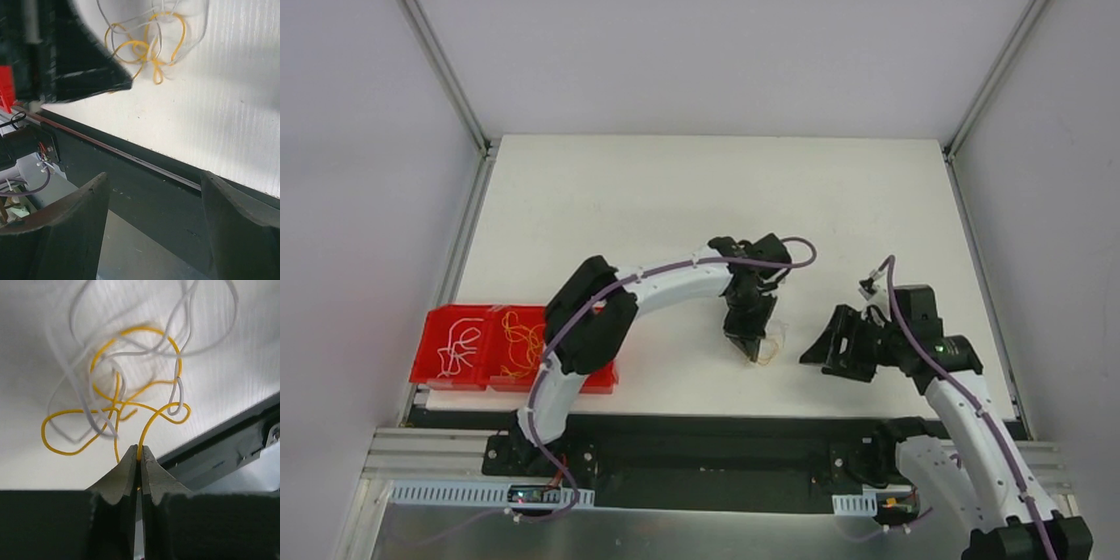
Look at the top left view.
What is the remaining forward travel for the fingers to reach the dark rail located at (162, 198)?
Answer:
0.068 m
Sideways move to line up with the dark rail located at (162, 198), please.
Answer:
0.009 m right
